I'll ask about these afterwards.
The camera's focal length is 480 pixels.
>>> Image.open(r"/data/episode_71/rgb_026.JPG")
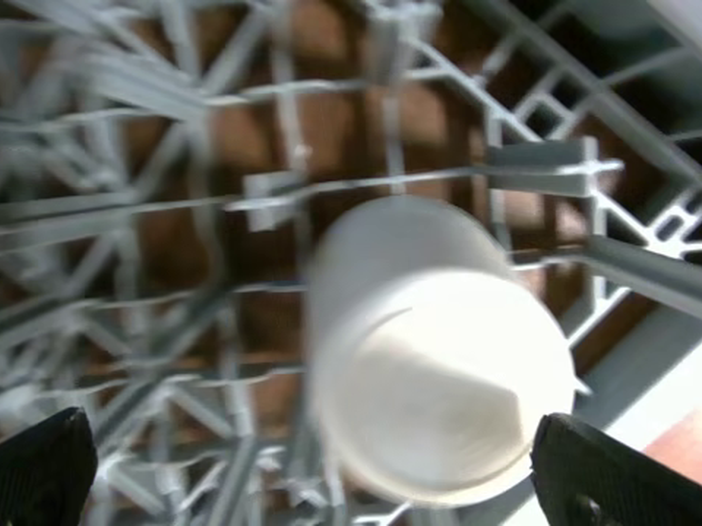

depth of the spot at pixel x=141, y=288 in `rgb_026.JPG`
approx. 20.8 centimetres
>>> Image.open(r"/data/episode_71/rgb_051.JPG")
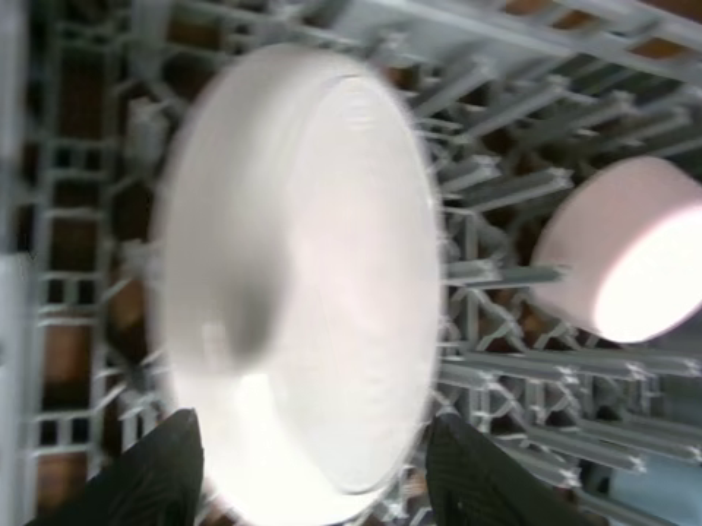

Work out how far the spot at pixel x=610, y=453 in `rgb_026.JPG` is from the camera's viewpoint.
approx. 7.7 centimetres
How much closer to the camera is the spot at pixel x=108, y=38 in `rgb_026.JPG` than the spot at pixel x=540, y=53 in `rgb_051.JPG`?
13.8 centimetres
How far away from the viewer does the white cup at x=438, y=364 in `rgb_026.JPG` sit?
approx. 11.3 centimetres
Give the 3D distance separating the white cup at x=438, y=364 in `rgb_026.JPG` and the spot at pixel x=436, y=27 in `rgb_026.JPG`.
approx. 13.8 centimetres
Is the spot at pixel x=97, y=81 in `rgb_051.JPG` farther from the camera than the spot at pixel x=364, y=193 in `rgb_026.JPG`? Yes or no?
yes
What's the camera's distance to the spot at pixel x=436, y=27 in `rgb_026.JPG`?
approx. 18.7 centimetres
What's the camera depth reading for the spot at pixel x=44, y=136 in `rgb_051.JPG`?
approx. 22.6 centimetres
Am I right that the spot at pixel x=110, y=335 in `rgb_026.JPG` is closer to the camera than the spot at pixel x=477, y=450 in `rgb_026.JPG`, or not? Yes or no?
no
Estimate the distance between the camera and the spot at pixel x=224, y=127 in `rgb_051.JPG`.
approx. 12.7 centimetres
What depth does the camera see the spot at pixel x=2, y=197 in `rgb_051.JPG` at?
approx. 16.2 centimetres
